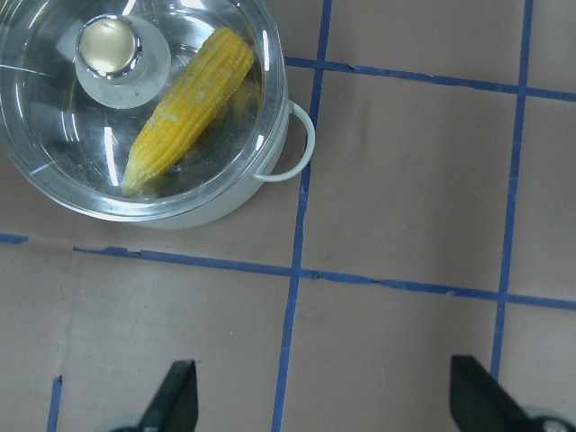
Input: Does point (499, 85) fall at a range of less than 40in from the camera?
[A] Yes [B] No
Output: [A] Yes
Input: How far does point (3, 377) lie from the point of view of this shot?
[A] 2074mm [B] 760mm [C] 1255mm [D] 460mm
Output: [D] 460mm
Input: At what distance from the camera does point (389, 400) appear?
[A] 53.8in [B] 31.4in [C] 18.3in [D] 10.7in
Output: [C] 18.3in
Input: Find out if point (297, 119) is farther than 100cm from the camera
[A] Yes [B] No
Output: [B] No
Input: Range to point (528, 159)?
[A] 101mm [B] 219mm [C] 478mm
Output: [C] 478mm
